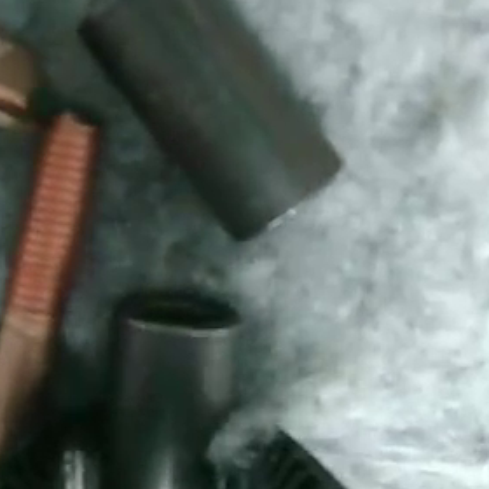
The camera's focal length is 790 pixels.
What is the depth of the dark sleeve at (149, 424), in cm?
11.0
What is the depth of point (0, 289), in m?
0.117
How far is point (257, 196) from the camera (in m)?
0.104
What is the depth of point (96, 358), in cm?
12.1
